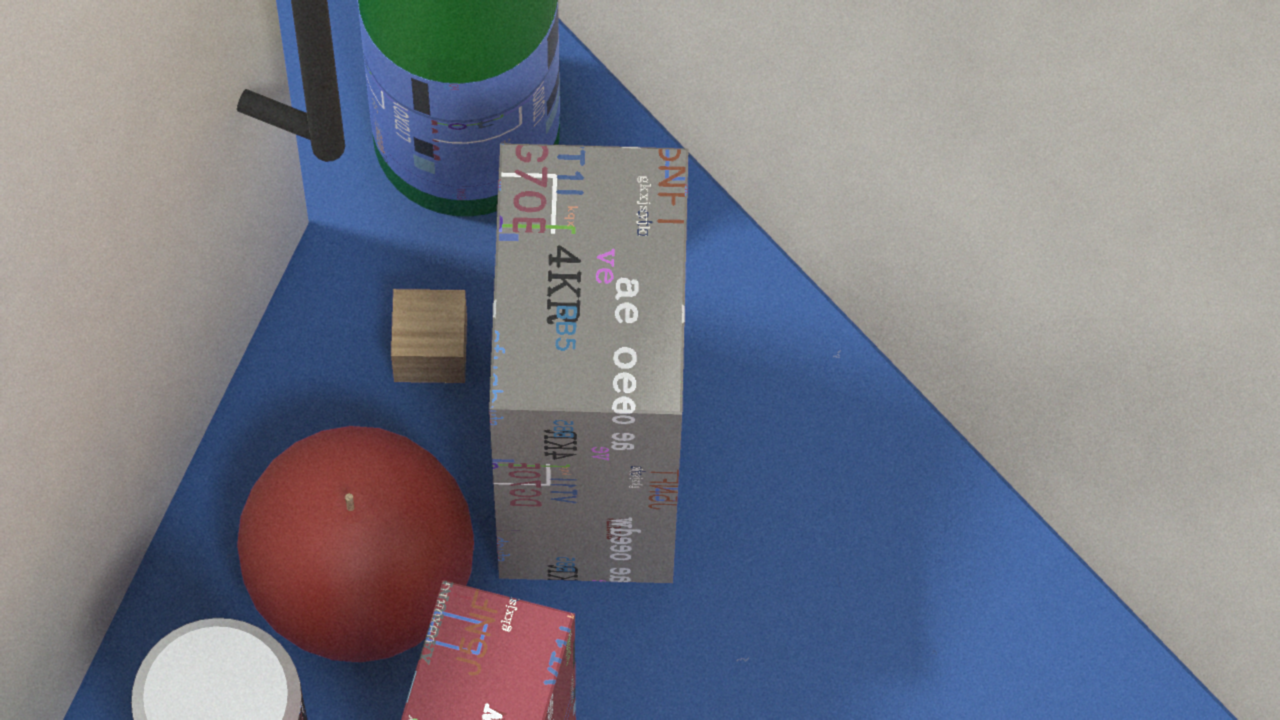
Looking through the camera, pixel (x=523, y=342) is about 1.4 m away.
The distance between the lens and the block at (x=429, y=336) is 1.5 m.
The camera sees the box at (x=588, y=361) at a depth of 1.4 m.
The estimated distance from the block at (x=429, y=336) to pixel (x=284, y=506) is 0.1 m.
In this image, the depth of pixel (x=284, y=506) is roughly 1.5 m.
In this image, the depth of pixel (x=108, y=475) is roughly 1.4 m.
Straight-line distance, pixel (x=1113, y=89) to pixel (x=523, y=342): 1.0 m.
